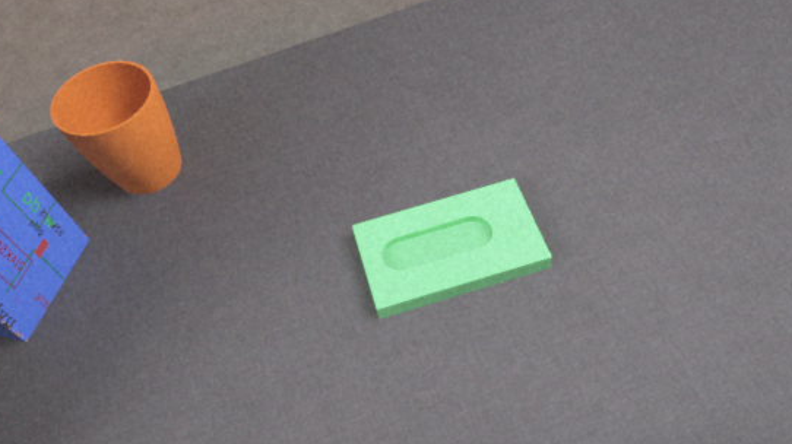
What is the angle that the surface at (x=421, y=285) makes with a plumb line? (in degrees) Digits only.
89

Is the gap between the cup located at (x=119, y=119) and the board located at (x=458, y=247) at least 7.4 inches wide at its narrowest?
no

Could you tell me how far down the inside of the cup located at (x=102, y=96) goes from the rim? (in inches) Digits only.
1.8

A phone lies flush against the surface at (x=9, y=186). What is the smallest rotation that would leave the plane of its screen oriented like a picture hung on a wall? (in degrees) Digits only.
0

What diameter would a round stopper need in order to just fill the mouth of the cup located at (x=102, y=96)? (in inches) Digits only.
1.8

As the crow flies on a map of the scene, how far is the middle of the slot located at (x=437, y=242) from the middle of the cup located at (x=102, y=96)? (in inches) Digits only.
6.3

